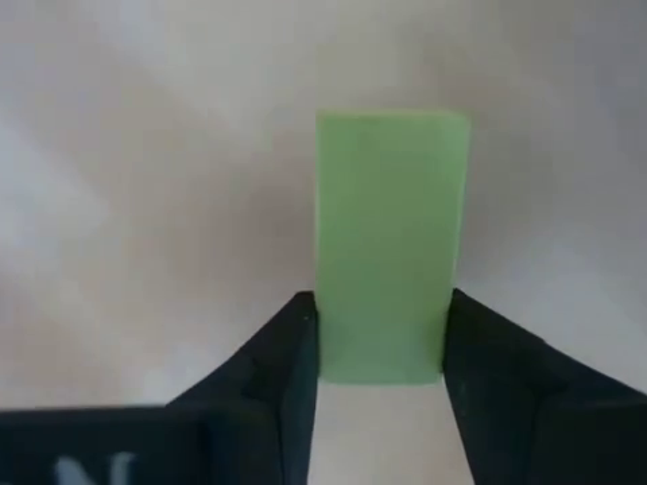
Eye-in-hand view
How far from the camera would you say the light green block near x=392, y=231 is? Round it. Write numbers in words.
Nine centimetres

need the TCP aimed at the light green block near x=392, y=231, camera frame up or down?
Up

